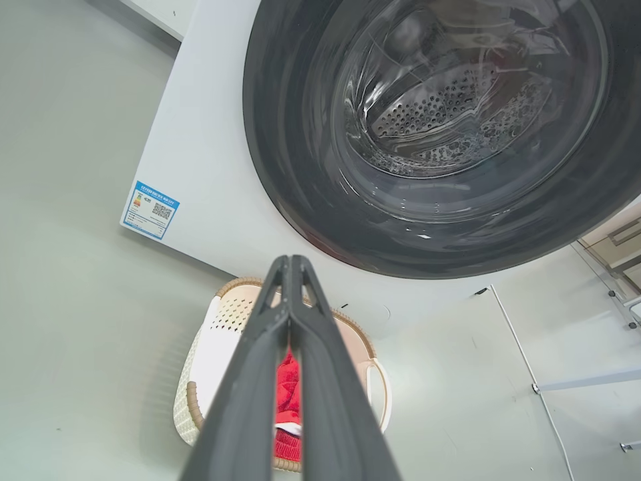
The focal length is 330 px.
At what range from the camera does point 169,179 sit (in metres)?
0.469

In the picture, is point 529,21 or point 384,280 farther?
point 384,280

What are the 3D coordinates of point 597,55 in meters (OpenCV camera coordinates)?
(0.281, -0.188, 0.344)

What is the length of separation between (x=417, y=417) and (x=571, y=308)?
6.061ft

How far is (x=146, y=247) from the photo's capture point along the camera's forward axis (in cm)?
56.9

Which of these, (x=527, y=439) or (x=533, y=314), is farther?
(x=533, y=314)

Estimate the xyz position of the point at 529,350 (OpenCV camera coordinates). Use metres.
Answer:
(0.844, 0.446, 1.353)

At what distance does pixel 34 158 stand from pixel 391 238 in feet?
2.069

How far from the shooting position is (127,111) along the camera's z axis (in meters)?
0.702

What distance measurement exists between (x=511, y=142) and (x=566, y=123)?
60 millimetres

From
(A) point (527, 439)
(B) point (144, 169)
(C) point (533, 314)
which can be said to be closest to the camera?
(B) point (144, 169)

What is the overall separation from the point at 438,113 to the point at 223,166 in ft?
0.959

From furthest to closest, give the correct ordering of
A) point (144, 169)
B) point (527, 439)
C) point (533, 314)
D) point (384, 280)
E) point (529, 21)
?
point (533, 314) > point (527, 439) > point (384, 280) > point (144, 169) > point (529, 21)

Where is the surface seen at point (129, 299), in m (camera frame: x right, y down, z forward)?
(-0.312, 0.097, 0.497)

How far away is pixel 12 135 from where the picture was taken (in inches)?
20.26

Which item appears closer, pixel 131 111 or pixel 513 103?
pixel 513 103

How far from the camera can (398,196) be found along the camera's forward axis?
0.489 m

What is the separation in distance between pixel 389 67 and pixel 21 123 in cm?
65.1

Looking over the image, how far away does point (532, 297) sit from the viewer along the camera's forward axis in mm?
1735

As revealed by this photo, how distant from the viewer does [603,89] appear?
0.364 m

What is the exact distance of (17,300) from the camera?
39.3 centimetres

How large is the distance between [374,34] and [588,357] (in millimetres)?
2134

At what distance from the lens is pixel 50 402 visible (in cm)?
35.3
